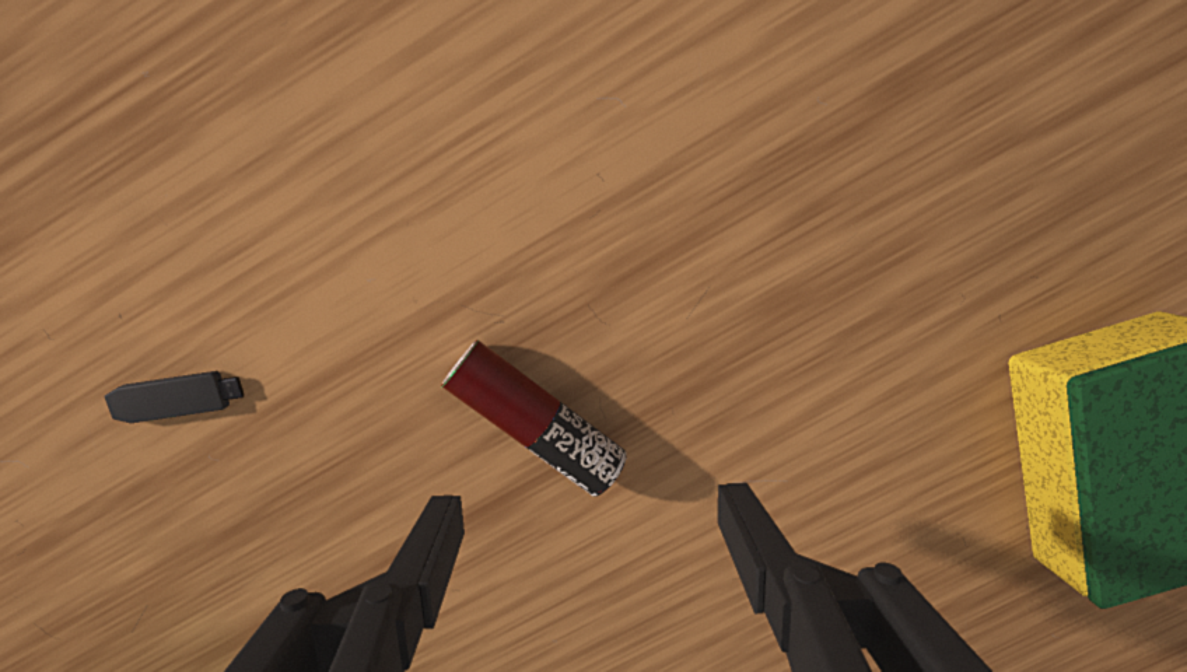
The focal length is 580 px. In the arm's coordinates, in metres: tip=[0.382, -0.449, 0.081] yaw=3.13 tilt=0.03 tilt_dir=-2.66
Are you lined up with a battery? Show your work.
Battery: pixel (535, 419)
Spot straight below the gripper: (581, 396)
Offset right in the picture ≈ -0.017 m
Offset up in the picture ≈ 0.000 m
Picture right, in the arm's axes = (cos(yaw), sin(yaw)) = (cos(3.13), sin(3.13)) = (-1.000, 0.012)
Picture up, in the arm's axes = (-sin(yaw), cos(yaw)) = (-0.012, -1.000)
Move = offset right * picture right + offset up * picture up = -0.017 * (-1.000, 0.012) + 0.000 * (-0.012, -1.000) = (0.017, 0.000) m
Goal = tip + move = (0.382, -0.449) + (0.017, 0.000) = (0.399, -0.449) m
Distance to move = sqrt(0.017^2 + 0.000^2) = 0.017 m
Lined up (within 0.02 m)? 0.017 < 0.02, so yes
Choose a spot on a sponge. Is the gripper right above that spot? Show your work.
Sponge: pixel (1107, 457)
Spot straight below the gripper: (581, 396)
Offset right in the picture ≈ 0.182 m
Offset up in the picture ≈ -0.019 m
Picture right, in the arm's axes = (cos(yaw), sin(yaw)) = (cos(3.13), sin(3.13)) = (-1.000, 0.012)
Picture up, in the arm's axes = (-sin(yaw), cos(yaw)) = (-0.012, -1.000)
Move = offset right * picture right + offset up * picture up = 0.182 * (-1.000, 0.012) + (-0.019) * (-0.012, -1.000) = (-0.182, 0.021) m
Goal = tip + move = (0.382, -0.449) + (-0.182, 0.021) = (0.200, -0.428) m
Distance to move = sqrt((-0.182)^2 + 0.021^2) = 0.183 m
Lined up (within 0.02 m)? 0.183 >= 0.02, so no
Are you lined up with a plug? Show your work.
Plug: pixel (172, 396)
Spot straight below the gripper: (581, 396)
Offset right in the picture ≈ -0.148 m
Offset up in the picture ≈ 0.009 m
Picture right, in the arm's axes = (cos(yaw), sin(yaw)) = (cos(3.13), sin(3.13)) = (-1.000, 0.012)
Picture up, in the arm's axes = (-sin(yaw), cos(yaw)) = (-0.012, -1.000)
Move = offset right * picture right + offset up * picture up = -0.148 * (-1.000, 0.012) + 0.009 * (-0.012, -1.000) = (0.148, -0.011) m
Goal = tip + move = (0.382, -0.449) + (0.148, -0.011) = (0.530, -0.460) m
Distance to move = sqrt(0.148^2 + (-0.011)^2) = 0.148 m
Lined up (within 0.02 m)? 0.148 >= 0.02, so no
